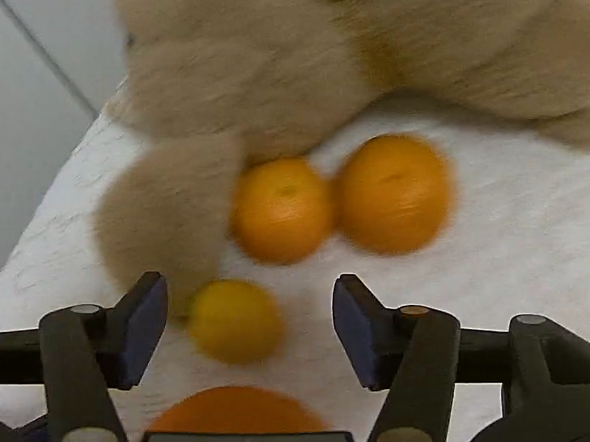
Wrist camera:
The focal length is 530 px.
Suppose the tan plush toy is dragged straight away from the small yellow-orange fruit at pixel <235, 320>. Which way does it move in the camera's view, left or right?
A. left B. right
B. right

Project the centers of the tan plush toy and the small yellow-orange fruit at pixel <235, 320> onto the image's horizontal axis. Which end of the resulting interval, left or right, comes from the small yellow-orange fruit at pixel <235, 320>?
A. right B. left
B. left

